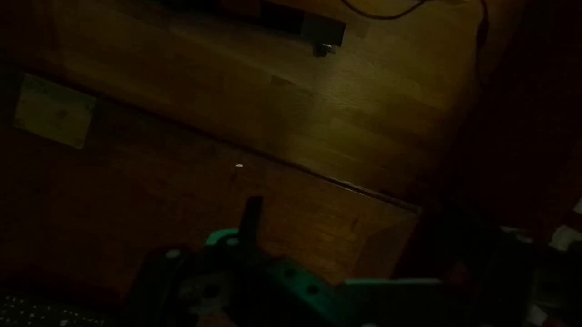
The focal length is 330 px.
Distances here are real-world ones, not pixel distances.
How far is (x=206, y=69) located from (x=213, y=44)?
0.030 metres

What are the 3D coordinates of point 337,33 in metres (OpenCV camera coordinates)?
(0.047, -0.143, 0.360)

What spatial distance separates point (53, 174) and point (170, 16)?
0.782 ft

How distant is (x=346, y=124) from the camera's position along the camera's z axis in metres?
0.424

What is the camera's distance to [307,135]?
42.3cm

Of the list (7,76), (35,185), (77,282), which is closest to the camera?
(7,76)

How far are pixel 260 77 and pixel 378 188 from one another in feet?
0.695

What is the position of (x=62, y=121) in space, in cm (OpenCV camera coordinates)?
(-27.1, -5.2, 39.3)

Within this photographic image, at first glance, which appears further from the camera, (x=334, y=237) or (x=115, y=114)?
(x=334, y=237)

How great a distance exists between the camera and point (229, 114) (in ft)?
1.339

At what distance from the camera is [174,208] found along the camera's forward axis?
43.2 centimetres

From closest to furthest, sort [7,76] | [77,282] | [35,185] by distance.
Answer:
[7,76] → [35,185] → [77,282]

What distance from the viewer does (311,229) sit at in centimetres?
45.6

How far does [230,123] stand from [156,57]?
0.366ft

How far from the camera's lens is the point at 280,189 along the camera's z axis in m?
0.437

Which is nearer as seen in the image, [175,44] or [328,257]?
[175,44]

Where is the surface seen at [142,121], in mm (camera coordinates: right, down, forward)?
(-182, -52, 401)

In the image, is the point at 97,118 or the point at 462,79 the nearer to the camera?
the point at 97,118

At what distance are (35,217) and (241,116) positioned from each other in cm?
28.7

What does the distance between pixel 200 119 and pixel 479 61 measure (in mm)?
355

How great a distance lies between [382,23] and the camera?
1.299 ft

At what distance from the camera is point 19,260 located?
42.7 centimetres

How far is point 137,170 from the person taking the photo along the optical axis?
0.415 metres
